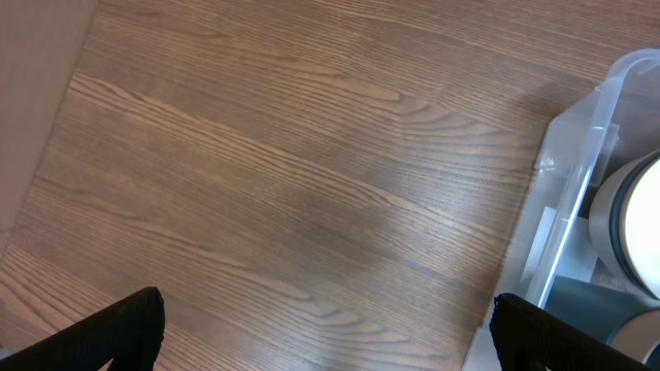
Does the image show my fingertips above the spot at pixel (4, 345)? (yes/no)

yes

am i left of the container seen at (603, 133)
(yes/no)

yes

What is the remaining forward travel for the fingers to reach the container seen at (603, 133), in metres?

0.192 m

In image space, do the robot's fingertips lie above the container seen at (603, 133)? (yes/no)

no

